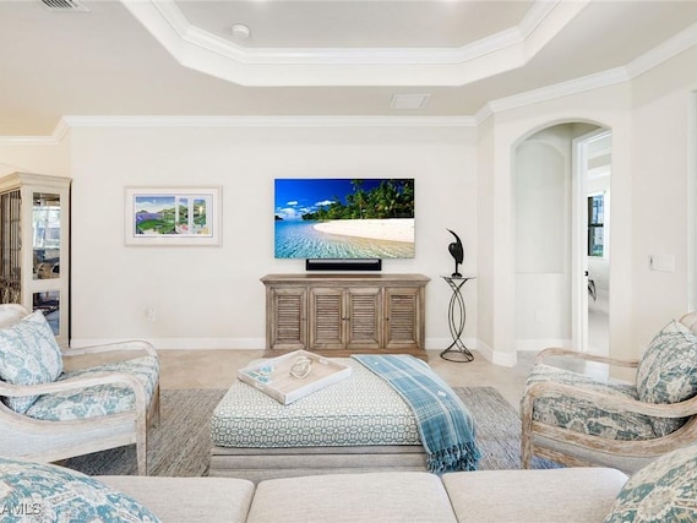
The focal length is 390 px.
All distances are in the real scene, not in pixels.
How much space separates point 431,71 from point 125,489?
359 centimetres

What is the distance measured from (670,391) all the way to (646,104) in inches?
95.2

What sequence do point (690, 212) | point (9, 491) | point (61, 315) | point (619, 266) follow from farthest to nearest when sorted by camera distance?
point (61, 315), point (619, 266), point (690, 212), point (9, 491)

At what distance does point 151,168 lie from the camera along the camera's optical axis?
4337mm

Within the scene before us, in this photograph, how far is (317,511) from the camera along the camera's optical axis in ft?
3.28

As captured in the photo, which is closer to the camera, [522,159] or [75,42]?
[75,42]

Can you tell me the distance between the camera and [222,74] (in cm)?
332

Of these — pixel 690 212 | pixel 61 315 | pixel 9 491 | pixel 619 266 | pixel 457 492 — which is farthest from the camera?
pixel 61 315

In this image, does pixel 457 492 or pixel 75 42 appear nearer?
pixel 457 492

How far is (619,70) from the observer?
3161 mm

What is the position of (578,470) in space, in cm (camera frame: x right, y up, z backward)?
(69, -63, -118)

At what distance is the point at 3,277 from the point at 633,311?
6620mm

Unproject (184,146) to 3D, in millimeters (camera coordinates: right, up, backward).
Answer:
(-1824, 1282, -4341)

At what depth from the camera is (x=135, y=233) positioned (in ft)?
14.2

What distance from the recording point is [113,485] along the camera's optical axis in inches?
43.3

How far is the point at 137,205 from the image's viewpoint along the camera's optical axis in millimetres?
4317

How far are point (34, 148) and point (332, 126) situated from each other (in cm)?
394

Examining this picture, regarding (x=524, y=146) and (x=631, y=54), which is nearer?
(x=631, y=54)

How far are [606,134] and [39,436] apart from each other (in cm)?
487

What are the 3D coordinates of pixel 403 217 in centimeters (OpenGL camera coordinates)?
(61, 49, -432)

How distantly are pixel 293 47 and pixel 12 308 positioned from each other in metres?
2.78

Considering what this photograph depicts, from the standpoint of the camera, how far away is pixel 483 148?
4.21 meters

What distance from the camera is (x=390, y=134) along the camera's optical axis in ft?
14.4
